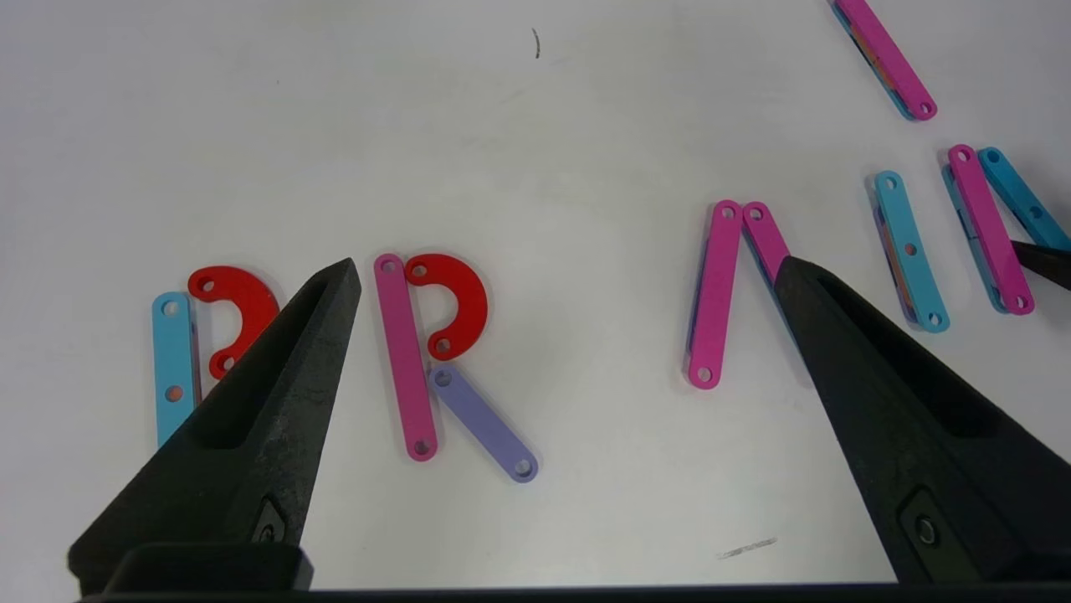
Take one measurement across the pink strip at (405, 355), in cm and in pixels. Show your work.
True size ≈ 13.0 cm
Edges: (387, 253), (424, 459)
Apparent size = √((424 − 387)² + (459 − 253)²) = 209 px
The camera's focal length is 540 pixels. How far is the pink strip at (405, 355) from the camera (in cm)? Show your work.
Distance = focal length × true size ÷ apparent size = 540 × 13.0 ÷ 209 = 33.6 cm
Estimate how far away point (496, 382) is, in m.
0.337
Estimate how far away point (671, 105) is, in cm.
41.0
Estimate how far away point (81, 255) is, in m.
0.338
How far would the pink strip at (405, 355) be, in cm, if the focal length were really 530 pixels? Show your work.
Distance = focal length × true size ÷ apparent size = 530 × 13.0 ÷ 209 = 33.0 cm
